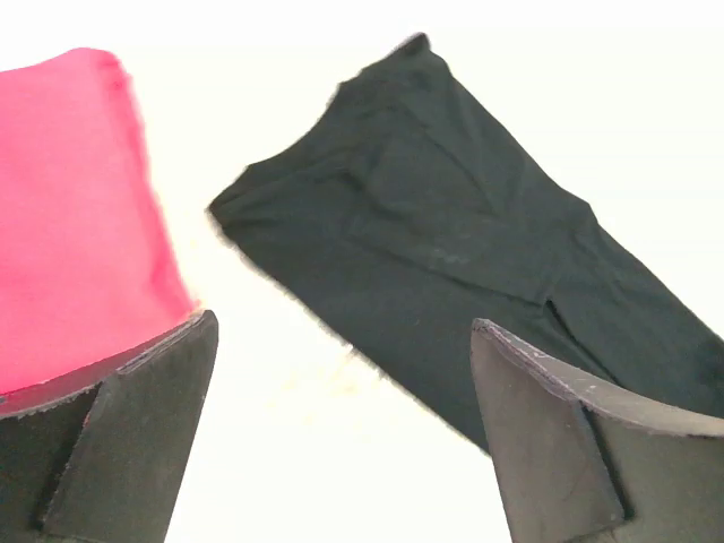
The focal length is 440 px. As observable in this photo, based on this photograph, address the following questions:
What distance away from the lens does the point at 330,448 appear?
0.366 m

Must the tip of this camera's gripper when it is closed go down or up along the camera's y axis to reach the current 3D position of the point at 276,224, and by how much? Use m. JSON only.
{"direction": "up", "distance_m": 0.061}

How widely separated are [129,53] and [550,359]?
42.9cm

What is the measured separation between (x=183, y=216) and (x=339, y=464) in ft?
0.801

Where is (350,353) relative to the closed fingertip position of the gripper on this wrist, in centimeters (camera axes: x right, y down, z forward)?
(-0.3, 5.1, 23.5)

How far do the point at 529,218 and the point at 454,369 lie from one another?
0.175 m

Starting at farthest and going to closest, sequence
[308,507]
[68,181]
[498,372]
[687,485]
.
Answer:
[308,507] > [68,181] > [498,372] > [687,485]

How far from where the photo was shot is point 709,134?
536 mm

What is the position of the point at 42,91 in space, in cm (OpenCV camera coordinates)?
(-21.9, -12.7, 30.2)

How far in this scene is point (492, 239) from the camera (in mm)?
435

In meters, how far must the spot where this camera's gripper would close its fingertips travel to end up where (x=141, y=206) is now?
0.227

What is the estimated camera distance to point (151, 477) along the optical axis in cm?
10.4

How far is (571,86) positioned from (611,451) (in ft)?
1.743

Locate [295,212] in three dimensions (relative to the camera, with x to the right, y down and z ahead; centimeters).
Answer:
(-5.7, -5.5, 39.2)

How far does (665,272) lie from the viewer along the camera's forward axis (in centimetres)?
48.3

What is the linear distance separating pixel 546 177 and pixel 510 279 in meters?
0.123

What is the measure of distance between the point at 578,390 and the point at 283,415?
31.0cm

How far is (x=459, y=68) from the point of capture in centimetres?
46.3

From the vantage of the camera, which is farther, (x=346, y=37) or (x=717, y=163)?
(x=717, y=163)

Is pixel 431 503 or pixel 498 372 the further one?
pixel 431 503

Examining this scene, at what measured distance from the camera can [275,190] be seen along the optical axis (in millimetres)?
390

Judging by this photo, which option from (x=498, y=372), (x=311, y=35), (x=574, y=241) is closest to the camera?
(x=498, y=372)

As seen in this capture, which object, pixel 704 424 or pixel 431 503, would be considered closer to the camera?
pixel 704 424

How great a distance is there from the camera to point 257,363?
0.364 m

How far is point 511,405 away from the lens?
111 millimetres

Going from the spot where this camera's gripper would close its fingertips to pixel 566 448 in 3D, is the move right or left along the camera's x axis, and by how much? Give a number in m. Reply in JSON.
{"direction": "right", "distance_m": 0.044}

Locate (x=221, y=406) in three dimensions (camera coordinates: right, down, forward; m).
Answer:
(-0.111, 0.106, 0.352)
